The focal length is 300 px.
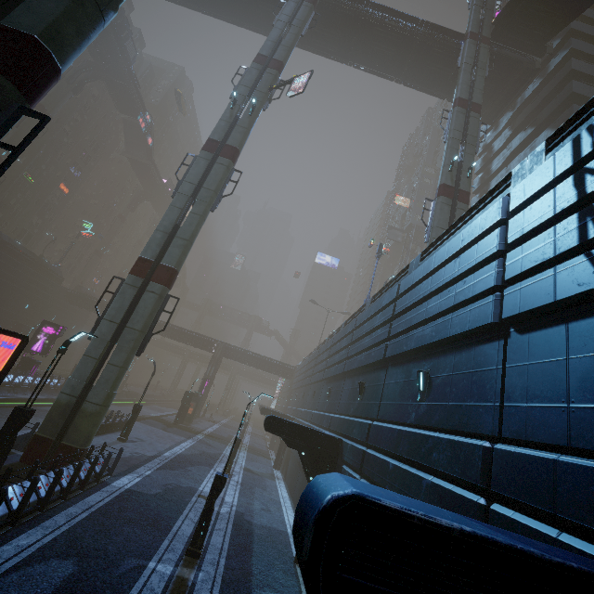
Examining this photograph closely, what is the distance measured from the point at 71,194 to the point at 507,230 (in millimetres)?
71323

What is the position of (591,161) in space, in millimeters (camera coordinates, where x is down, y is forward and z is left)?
(-2505, 5473, -5430)

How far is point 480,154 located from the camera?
121 feet

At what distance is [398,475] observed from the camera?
26.1ft

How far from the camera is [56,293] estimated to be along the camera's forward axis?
151ft

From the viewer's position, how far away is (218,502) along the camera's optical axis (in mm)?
15422

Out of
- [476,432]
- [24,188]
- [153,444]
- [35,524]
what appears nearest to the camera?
[476,432]

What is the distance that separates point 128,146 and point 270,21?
35744 millimetres

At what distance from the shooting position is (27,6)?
5988mm

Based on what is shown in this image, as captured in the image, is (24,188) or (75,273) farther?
(75,273)

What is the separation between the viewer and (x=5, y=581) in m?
6.66

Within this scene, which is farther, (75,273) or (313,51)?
(75,273)

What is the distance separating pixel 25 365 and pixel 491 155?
53.5 metres

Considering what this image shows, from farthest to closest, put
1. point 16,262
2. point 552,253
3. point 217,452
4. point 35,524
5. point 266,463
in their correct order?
point 16,262
point 266,463
point 217,452
point 35,524
point 552,253

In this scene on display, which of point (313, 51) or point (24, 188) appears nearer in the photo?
point (313, 51)

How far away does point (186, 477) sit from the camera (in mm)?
17625

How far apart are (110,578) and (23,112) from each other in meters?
11.1

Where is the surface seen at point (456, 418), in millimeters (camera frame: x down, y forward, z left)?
(2788, 6836, -3664)

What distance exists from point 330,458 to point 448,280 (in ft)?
30.1

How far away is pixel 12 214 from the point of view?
47125 mm

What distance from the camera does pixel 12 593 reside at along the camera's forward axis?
643 cm

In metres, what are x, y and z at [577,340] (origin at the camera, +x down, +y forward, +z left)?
(0.68, 4.68, -4.42)

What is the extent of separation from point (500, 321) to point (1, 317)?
53650 millimetres
